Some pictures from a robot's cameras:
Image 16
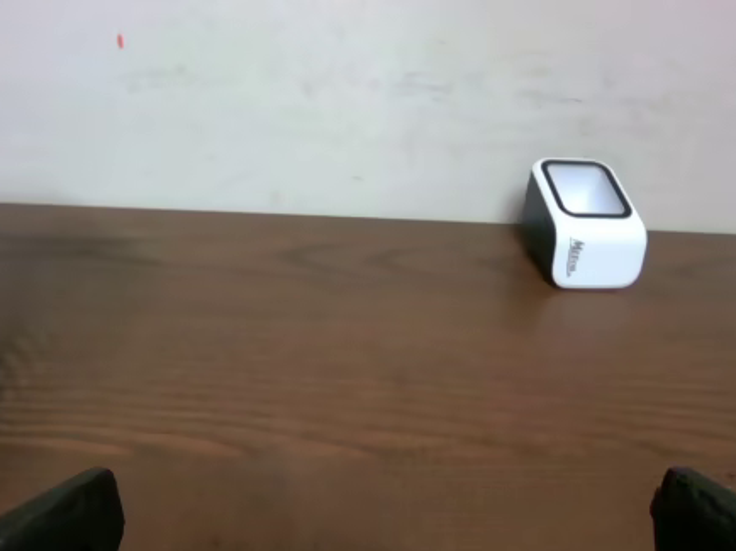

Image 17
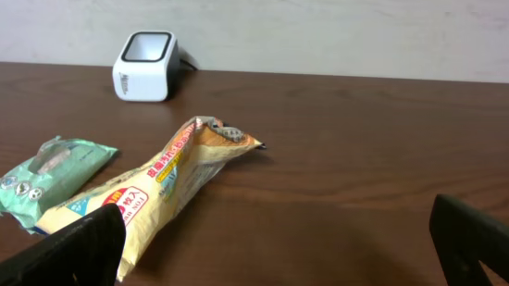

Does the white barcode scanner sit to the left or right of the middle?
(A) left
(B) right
(A) left
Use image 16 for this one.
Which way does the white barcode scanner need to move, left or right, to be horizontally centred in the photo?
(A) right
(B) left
(B) left
